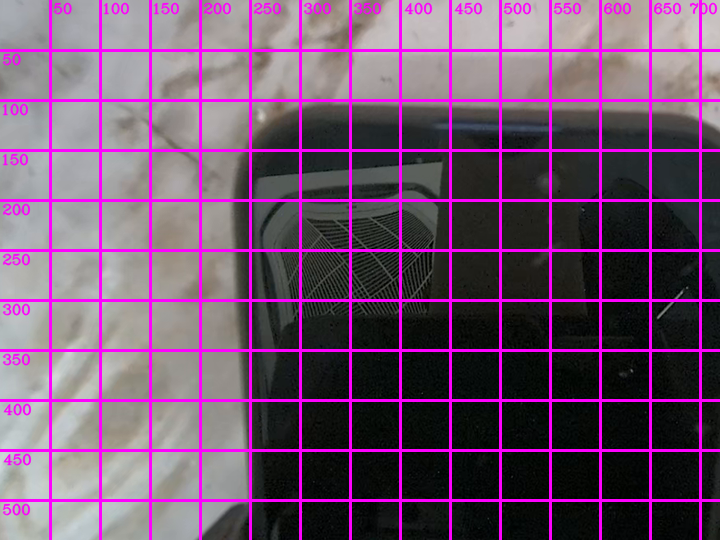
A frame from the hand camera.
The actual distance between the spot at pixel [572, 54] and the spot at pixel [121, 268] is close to 0.081 m.
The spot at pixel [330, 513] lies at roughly 0.092 m from the camera.
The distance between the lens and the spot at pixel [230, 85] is 0.092 m.
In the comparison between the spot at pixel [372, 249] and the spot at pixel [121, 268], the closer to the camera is the spot at pixel [372, 249].
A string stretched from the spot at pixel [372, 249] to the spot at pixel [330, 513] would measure 0.039 m.
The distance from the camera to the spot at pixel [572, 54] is 0.078 m.
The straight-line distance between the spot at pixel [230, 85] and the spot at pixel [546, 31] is 0.050 m.
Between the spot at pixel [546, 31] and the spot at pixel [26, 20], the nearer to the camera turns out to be the spot at pixel [546, 31].
